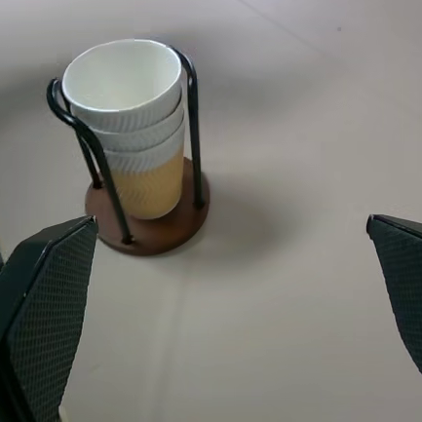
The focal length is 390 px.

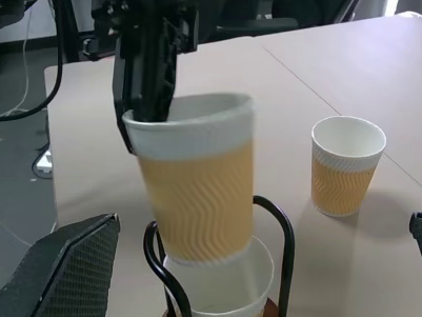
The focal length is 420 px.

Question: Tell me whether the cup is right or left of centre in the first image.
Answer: Left.

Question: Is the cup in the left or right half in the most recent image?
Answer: Right.

